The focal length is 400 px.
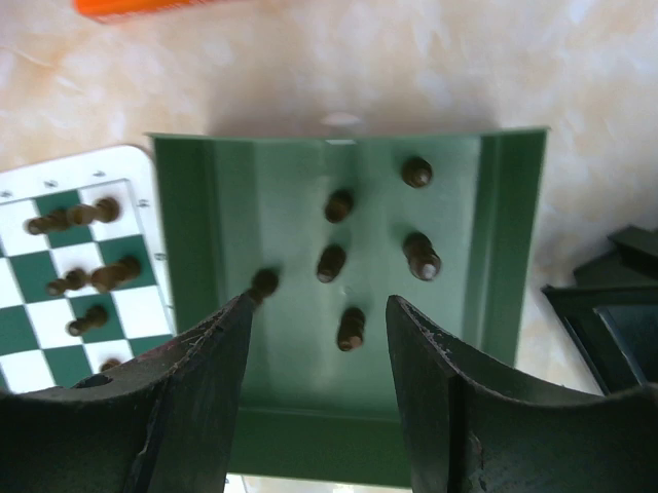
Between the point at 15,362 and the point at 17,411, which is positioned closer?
the point at 17,411

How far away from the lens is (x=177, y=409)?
73 mm

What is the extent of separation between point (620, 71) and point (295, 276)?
227 millimetres

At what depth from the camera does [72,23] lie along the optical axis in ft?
0.85

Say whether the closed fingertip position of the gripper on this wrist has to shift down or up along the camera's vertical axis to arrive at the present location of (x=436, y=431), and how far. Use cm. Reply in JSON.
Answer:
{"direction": "down", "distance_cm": 1.8}

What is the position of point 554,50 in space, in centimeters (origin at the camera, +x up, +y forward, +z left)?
(11.3, 22.6, -12.8)

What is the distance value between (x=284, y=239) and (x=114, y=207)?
0.404ft

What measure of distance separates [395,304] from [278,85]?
0.17 meters

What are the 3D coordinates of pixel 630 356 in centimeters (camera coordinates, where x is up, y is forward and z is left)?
(-5.8, 21.4, -16.3)

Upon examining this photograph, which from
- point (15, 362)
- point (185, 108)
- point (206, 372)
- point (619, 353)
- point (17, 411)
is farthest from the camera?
point (15, 362)

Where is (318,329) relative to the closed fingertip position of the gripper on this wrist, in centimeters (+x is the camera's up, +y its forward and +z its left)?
(-3.5, 13.2, 0.4)

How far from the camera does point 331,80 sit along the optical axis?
0.24 meters

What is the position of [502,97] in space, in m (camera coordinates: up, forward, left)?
(0.090, 0.234, -0.102)

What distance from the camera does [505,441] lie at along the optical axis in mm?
54

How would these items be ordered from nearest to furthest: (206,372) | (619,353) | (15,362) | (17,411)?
1. (17,411)
2. (206,372)
3. (619,353)
4. (15,362)

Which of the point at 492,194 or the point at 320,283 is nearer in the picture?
the point at 492,194

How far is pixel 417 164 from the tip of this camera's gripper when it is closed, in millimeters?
125

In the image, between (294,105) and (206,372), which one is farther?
(294,105)

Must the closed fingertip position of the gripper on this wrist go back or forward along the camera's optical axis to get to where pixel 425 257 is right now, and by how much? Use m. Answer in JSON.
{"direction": "forward", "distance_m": 0.075}

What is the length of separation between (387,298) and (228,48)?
0.618 feet

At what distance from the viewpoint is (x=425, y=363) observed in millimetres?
94

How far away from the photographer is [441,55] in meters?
0.23

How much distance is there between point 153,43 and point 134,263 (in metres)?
0.15

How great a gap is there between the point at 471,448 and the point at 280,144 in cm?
22.1

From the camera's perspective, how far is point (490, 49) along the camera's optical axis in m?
0.23

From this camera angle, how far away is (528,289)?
0.839 feet

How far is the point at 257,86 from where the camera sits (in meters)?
0.25
